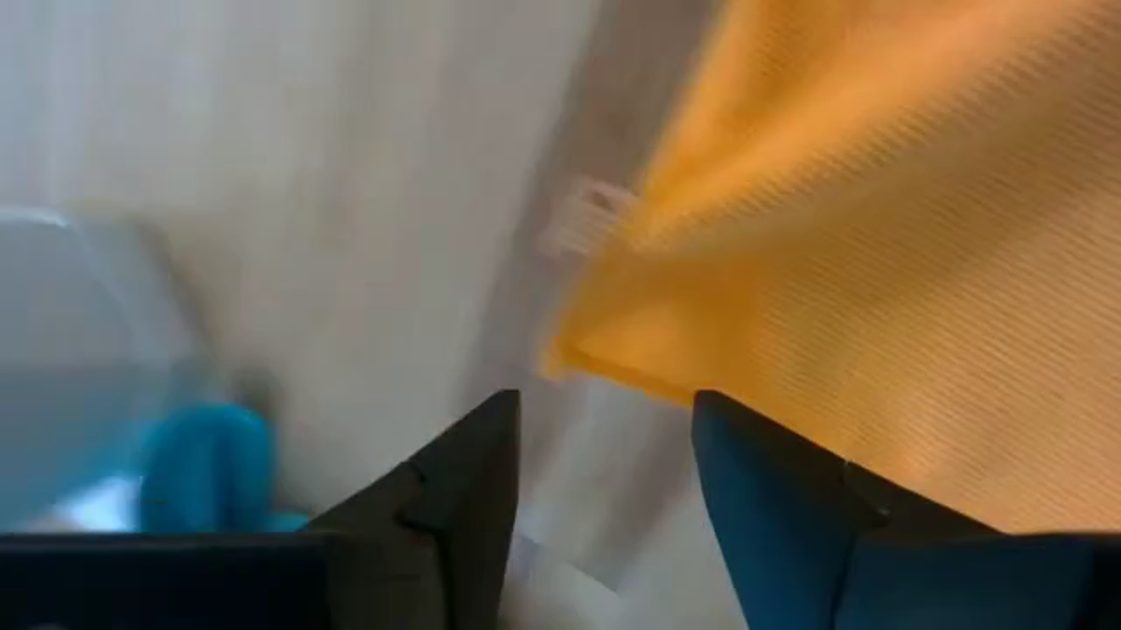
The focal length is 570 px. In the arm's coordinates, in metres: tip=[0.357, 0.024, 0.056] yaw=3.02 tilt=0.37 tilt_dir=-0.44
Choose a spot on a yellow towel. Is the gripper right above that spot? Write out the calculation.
Yellow towel: pixel (853, 272)
Where the gripper would land: (674, 335)
Offset right in the image ≈ 0.046 m
Offset up in the image ≈ 0.021 m
Image right, in the arm's axes = (cos(yaw), sin(yaw)) = (cos(3.02), sin(3.02)) = (-0.993, 0.121)
Image up, in the arm's axes = (-sin(yaw), cos(yaw)) = (-0.121, -0.993)
Move = offset right × image right + offset up × image up = 0.046 × (-0.993, 0.121) + 0.021 × (-0.121, -0.993) = (-0.048, -0.015) m
Goal = tip + move = (0.357, 0.024) + (-0.048, -0.015) = (0.309, 0.009) m
Length of the move = √((-0.048)² + (-0.015)²) = 0.050 m
Lined up (within 0.02 m)? 0.050 ≥ 0.02, so no
